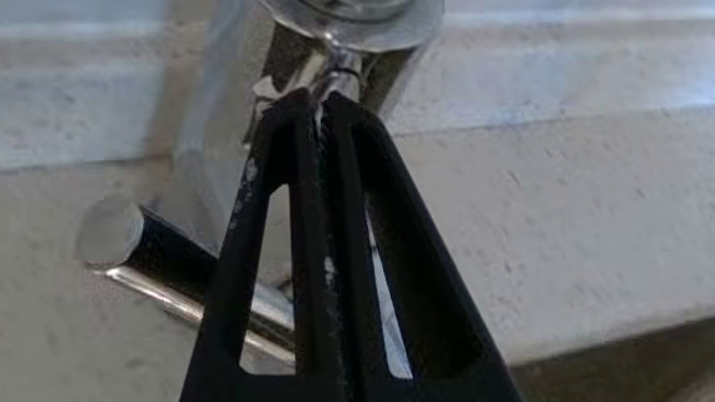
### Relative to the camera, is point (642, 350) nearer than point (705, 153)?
Yes.

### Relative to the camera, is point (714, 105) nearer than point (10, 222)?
No.

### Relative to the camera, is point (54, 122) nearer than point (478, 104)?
Yes.

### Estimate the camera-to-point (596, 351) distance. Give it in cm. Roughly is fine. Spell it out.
Thirty-two centimetres.

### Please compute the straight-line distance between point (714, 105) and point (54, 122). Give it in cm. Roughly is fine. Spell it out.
Thirty-two centimetres.

